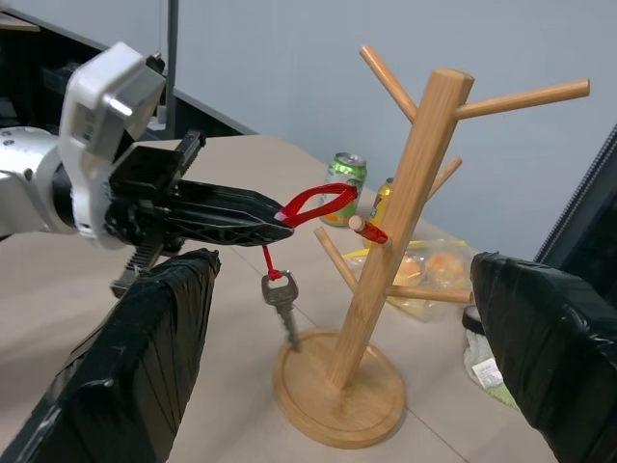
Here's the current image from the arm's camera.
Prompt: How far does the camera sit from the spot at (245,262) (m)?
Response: ~0.50 meters

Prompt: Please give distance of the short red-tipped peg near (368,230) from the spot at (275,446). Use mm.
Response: ~198 millimeters

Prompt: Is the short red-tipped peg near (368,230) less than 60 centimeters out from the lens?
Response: yes

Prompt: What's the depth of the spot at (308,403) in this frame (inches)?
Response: ~13 inches

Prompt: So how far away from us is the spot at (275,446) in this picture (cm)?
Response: ~31 centimeters

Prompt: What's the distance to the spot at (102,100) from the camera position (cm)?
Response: ~17 centimeters

